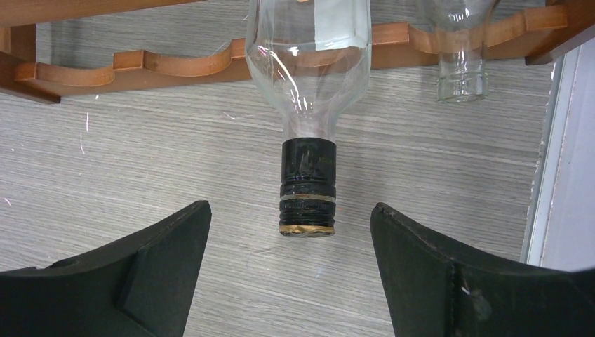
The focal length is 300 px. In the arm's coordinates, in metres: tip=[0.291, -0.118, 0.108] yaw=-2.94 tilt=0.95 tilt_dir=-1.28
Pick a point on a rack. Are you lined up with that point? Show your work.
Rack: pixel (548, 29)
Where the gripper would land if lowered straight down: (287, 209)
Error right in the picture ≈ 0.155 m
Error up in the picture ≈ 0.107 m
Picture right, in the arm's axes = (cos(yaw), sin(yaw)) = (cos(-2.94), sin(-2.94)) = (-0.980, -0.200)
Picture up, in the arm's axes = (-sin(yaw), cos(yaw)) = (0.200, -0.980)
Move = error right × picture right + error up × picture up = 0.155 × (-0.980, -0.200) + 0.107 × (0.200, -0.980) = (-0.131, -0.136) m
Target = tip + move = (0.291, -0.118) + (-0.131, -0.136) = (0.160, -0.254) m
Length of the move = √((-0.131)² + (-0.136)²) = 0.189 m
Lined up (within 0.02 m)? 0.189 ≥ 0.02, so no
